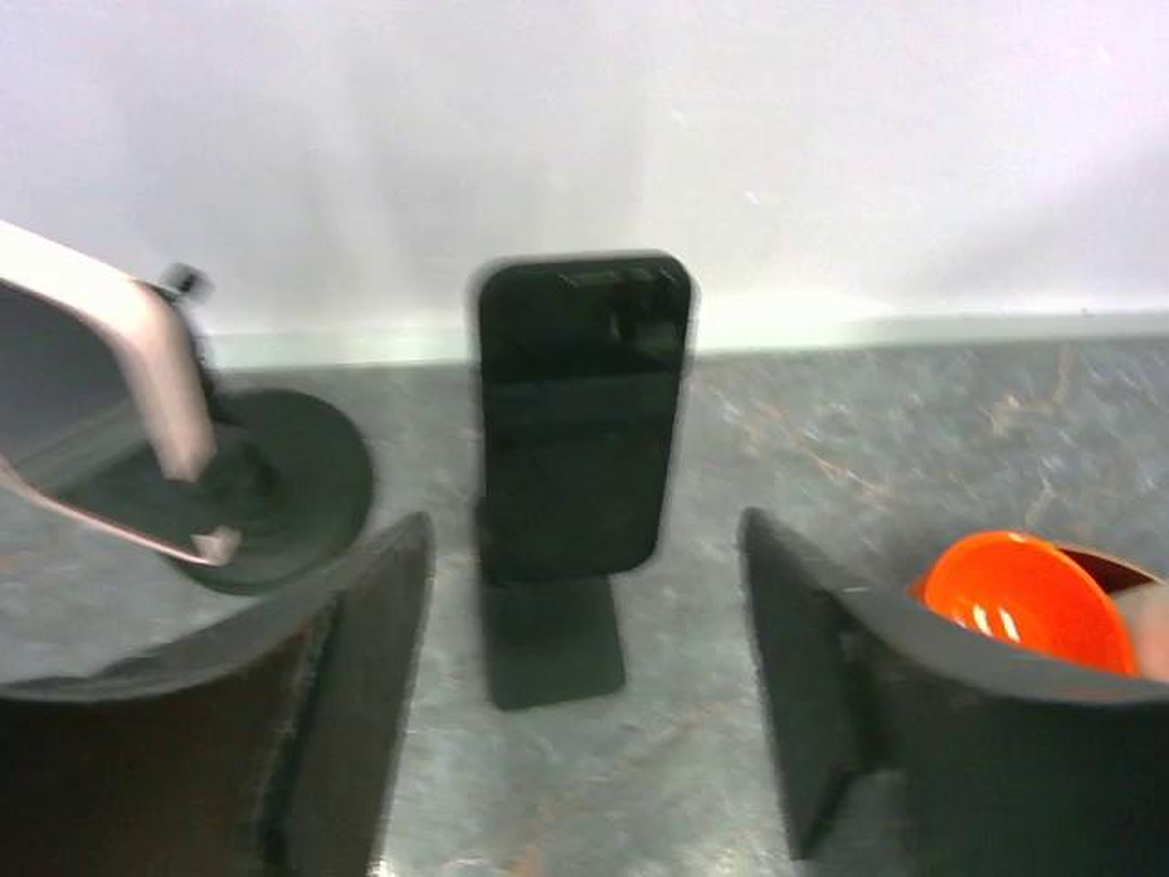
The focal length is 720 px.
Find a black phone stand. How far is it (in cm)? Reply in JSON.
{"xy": [581, 337], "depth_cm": 24.0}
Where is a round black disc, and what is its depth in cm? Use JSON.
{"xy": [298, 528], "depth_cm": 36.0}
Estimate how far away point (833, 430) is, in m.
0.454
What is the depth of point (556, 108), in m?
0.314
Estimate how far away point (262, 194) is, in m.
0.334
